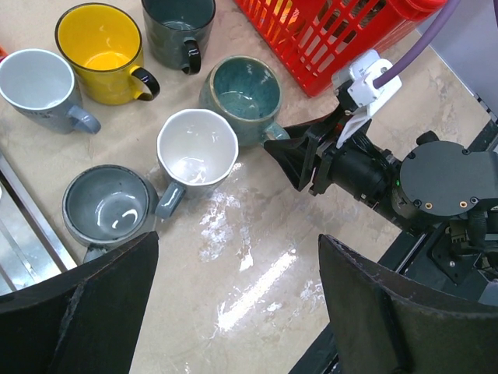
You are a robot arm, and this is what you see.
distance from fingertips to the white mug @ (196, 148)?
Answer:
8.4 inches
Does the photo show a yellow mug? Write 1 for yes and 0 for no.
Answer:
1
